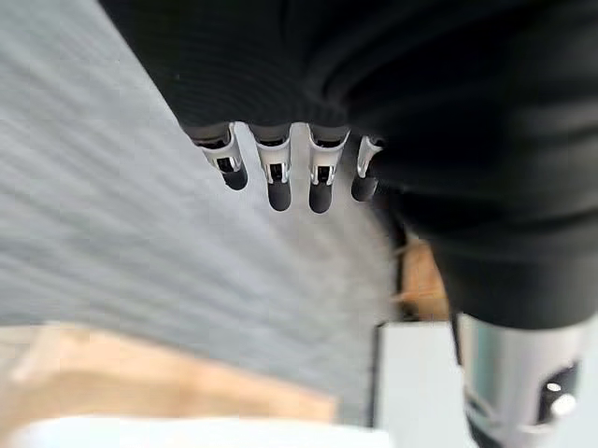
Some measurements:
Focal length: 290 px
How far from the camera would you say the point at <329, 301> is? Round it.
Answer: 112 cm
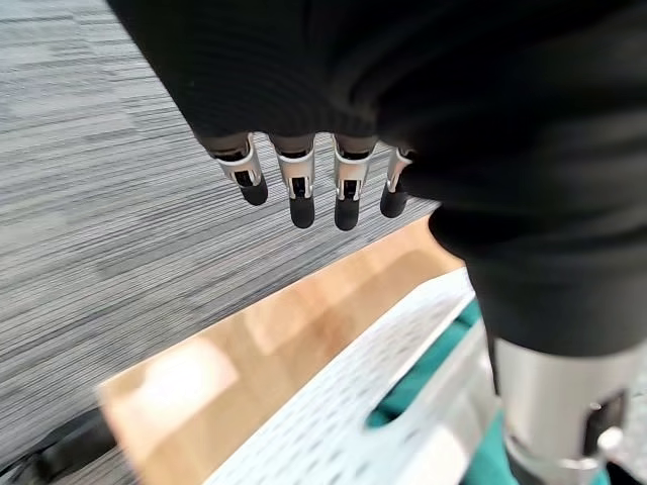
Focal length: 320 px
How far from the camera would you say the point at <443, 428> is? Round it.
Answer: 7 cm
